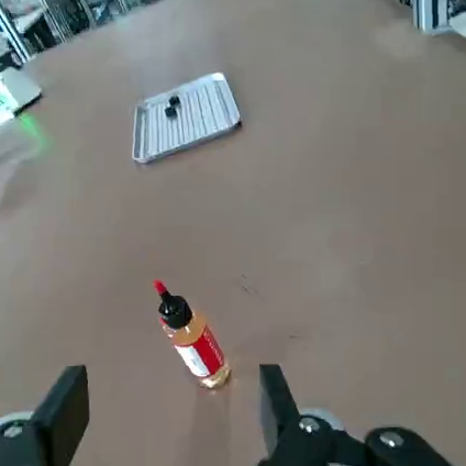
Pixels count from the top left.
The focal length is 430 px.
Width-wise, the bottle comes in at 1.2 in.
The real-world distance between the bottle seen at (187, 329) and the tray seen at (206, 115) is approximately 21.0 in.
